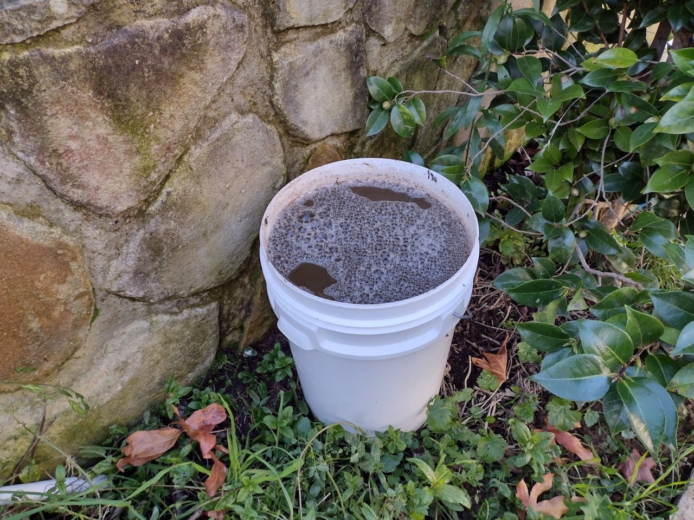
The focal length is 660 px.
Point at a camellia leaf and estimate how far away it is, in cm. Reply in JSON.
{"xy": [576, 378], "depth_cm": 70.7}
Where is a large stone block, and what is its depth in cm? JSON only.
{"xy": [203, 214], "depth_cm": 97.0}
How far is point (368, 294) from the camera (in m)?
0.95
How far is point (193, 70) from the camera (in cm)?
85.7
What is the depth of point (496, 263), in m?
1.38
